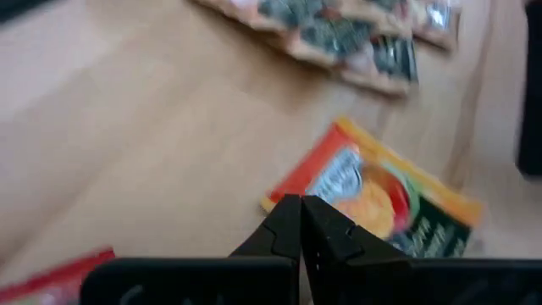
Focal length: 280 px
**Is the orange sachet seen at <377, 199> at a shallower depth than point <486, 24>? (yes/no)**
Yes.

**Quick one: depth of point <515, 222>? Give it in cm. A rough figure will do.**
14

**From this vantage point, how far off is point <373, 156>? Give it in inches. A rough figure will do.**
5

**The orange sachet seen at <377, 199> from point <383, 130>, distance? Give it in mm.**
47

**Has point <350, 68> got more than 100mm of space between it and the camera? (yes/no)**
Yes.

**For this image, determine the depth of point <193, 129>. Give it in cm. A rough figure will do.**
13

